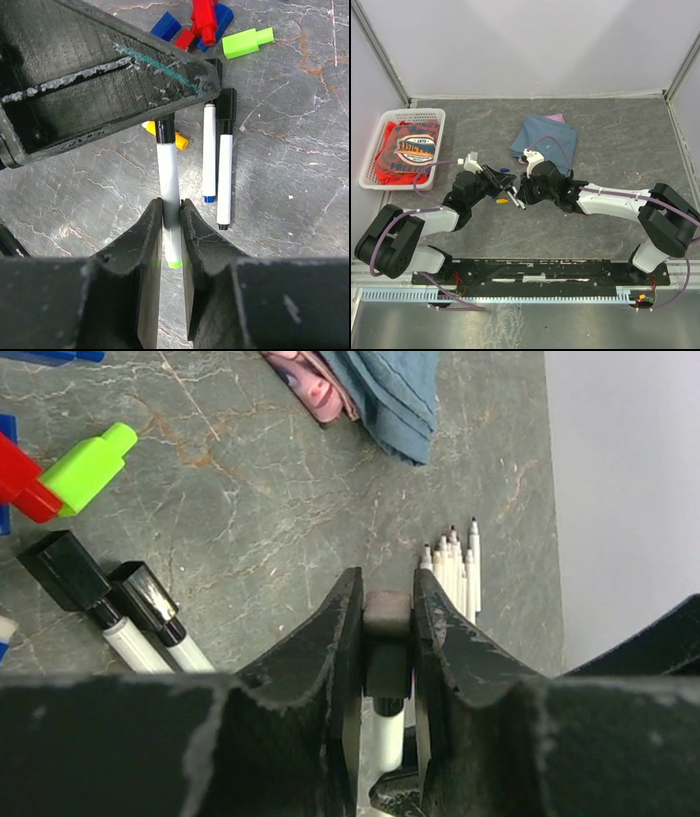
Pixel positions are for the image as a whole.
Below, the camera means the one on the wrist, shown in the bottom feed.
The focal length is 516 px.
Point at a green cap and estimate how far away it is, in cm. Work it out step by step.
Location: (89, 467)
Opposite edges: (74, 447), (105, 484)
Size in pixels = √((105 - 74)² + (484 - 447)²) = 48 px
Physical size ≈ 1.4 cm
Distance = focal length × physical size / size in pixels = 516 × 1.4 / 48 = 15.0 cm
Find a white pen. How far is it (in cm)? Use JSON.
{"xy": [387, 738], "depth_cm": 15.7}
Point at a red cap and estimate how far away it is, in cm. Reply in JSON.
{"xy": [7, 472], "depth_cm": 12.9}
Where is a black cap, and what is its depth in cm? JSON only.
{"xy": [389, 613], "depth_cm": 11.5}
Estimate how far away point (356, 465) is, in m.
0.309
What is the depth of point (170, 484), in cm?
19.7
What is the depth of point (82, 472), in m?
0.157
